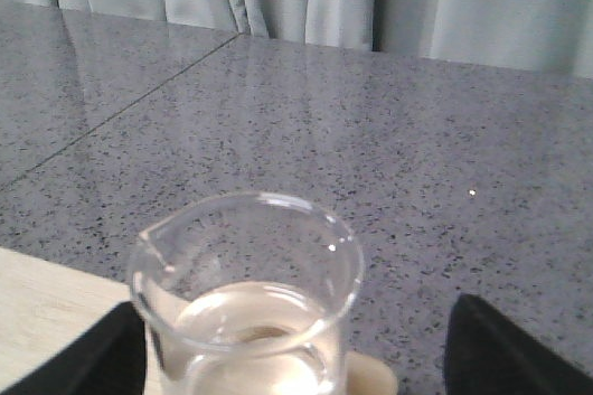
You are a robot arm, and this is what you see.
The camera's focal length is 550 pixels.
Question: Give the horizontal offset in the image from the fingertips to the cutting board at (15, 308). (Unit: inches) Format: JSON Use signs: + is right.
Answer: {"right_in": -3.7}

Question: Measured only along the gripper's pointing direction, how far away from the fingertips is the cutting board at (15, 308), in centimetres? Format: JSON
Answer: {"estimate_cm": 5.9}

